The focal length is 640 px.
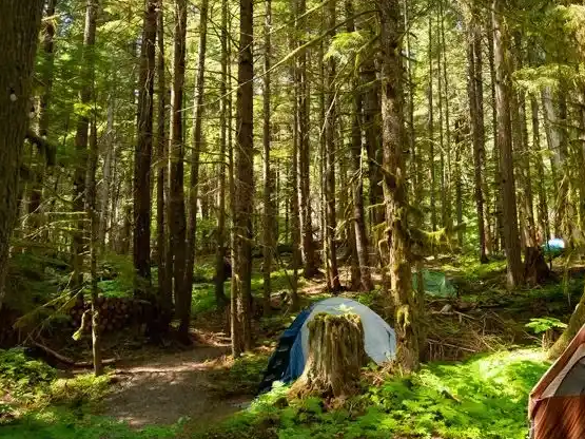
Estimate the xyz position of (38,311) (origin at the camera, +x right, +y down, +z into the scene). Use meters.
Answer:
(-4.94, 1.83, 13.75)

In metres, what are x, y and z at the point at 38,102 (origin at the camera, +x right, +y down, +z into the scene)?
(-5.88, -2.76, 16.30)

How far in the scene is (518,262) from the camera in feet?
50.6

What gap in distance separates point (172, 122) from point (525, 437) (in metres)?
11.1

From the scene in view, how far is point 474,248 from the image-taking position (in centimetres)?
2988

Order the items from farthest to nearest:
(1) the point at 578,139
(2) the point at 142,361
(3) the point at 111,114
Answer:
(3) the point at 111,114 > (2) the point at 142,361 > (1) the point at 578,139

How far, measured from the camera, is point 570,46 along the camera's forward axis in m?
9.84

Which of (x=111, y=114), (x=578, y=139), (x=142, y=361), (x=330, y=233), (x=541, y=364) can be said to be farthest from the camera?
(x=111, y=114)

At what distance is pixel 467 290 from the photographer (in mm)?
16896

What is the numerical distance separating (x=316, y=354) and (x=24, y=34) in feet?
18.4

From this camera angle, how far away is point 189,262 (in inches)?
625

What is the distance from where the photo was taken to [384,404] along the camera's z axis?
8435 millimetres

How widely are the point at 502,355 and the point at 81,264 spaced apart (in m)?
8.78

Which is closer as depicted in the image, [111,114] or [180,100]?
[180,100]

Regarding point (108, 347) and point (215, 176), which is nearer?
point (108, 347)

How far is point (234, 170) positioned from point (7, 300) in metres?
4.98

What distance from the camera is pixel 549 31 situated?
9.78 m

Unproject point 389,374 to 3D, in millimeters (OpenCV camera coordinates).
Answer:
(1425, 2249, 9209)

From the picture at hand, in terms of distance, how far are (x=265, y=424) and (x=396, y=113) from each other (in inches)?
183

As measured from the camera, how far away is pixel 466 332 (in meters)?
11.0

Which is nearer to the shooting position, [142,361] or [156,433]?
[156,433]

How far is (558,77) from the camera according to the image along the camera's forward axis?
1031 cm

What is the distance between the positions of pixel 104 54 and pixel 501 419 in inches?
579
